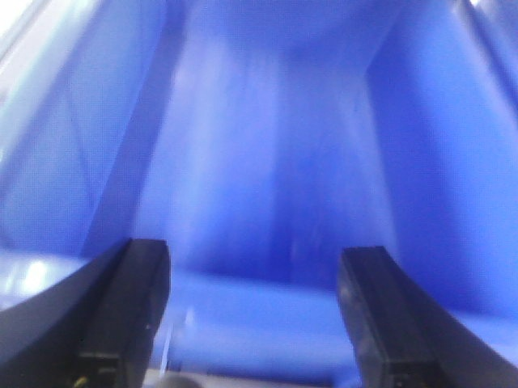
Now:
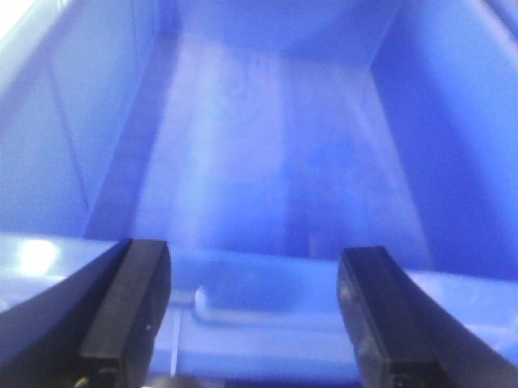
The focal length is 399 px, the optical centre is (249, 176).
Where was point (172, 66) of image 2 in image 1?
[175, 67]
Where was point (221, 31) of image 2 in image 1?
[223, 32]
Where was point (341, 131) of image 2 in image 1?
[332, 137]
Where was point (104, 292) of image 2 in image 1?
on the gripper
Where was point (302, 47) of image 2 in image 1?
[301, 50]
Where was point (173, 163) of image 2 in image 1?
[172, 165]
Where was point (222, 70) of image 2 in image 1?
[223, 72]
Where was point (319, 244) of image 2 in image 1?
[301, 247]
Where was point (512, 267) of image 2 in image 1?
[467, 282]
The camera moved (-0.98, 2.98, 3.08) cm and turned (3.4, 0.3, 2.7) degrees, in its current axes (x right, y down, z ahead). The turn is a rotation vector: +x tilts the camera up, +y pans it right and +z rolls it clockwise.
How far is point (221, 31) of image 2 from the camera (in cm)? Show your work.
Match in image 1: (223, 32)
Lens distortion: small
With the camera's turn undone = (223, 32) rotated by (-3.4, -0.3, -2.7) degrees = (215, 60)
Disparity in y = 60 - 31 = 29 px
Pixels from centre = 60 - 176 = -116 px
Depth = (focal length * move down - pixels from centre * move ahead) / disparity = (399 * 2.98 - (-116) * 3.08) / 29 = (1189.02 - (-357.28)) / 29 = 1546.3 / 29 = 53.3 cm
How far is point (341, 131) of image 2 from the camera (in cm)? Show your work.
Match in image 1: (332, 137)
Lens distortion: small
With the camera's turn undone = (332, 137) rotated by (-3.4, -0.3, -2.7) degrees = (328, 157)
Disparity in y = 157 - 131 = 26 px
Pixels from centre = 157 - 176 = -19 px
Depth = (focal length * move down - pixels from centre * move ahead) / disparity = (399 * 2.98 - (-19) * 3.08) / 26 = (1189.02 - (-58.52)) / 26 = 1247.54 / 26 = 48.0 cm
